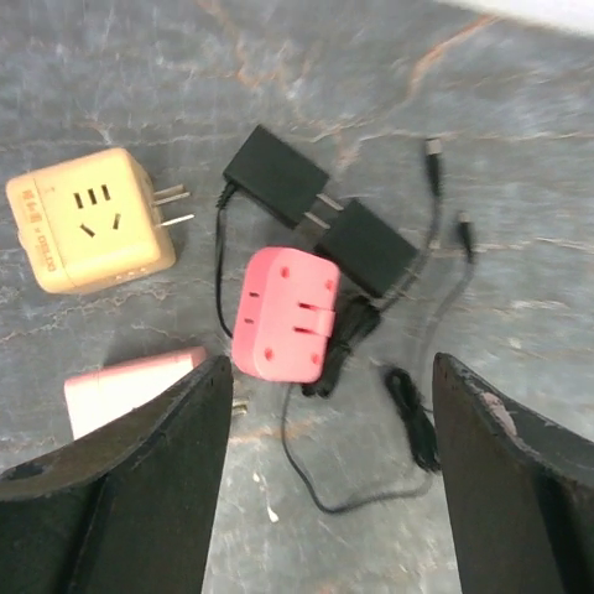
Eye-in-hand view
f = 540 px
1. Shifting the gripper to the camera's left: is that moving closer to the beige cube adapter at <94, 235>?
Yes
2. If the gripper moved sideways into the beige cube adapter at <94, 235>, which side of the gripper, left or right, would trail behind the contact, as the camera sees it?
Right
